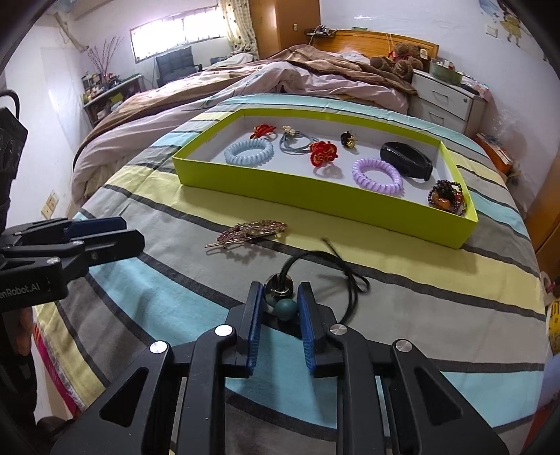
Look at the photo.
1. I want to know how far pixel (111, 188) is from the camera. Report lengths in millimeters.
About 225 millimeters.
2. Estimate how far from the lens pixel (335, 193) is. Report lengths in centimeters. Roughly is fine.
About 15 centimeters.
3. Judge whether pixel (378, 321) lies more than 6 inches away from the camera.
Nope.
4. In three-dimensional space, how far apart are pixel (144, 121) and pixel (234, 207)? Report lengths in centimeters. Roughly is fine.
About 66 centimeters.
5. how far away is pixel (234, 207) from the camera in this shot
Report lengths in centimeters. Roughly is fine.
About 18 centimeters.
